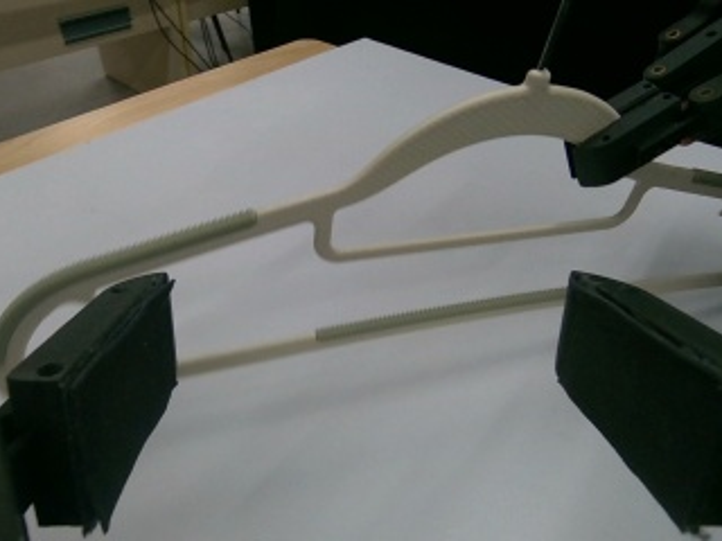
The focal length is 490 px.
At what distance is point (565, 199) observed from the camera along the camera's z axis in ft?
1.32

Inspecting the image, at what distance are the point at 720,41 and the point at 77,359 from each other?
25.7 centimetres

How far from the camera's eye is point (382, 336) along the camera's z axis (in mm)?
281

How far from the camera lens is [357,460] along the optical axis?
0.23 meters

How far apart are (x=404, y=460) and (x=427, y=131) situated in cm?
14.7

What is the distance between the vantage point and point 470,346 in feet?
0.93

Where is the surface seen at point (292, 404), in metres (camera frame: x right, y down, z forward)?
(-0.035, 0.068, 0.244)

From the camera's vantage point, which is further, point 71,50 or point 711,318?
point 71,50

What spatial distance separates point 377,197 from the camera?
0.38 m

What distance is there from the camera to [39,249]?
309mm

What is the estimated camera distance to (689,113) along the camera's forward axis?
19.9 cm

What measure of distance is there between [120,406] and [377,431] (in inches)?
7.13

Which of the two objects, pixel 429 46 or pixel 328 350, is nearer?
pixel 328 350

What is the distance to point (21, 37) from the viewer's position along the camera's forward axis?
1179 mm

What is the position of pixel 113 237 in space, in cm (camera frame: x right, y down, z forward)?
(-17.1, -2.3, 32.4)

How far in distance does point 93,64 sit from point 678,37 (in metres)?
2.30

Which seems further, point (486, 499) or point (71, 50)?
point (71, 50)
